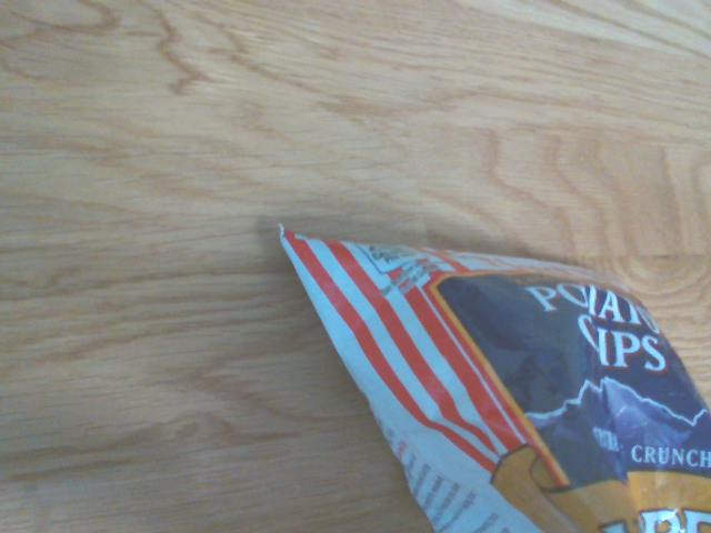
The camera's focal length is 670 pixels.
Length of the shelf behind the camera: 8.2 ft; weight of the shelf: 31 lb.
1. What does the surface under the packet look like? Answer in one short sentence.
It is light brown wood with a wavy grain.
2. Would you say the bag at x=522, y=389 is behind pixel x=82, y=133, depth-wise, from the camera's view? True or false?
false
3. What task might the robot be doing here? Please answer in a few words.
Possibly picking up a snack bag
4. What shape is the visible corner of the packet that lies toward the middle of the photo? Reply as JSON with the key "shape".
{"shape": "pointed"}
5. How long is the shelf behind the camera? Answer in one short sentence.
The shelf behind the camera is 8.2 ft long.
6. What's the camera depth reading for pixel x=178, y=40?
Roughly 20.0 centimetres from the viewpoint.
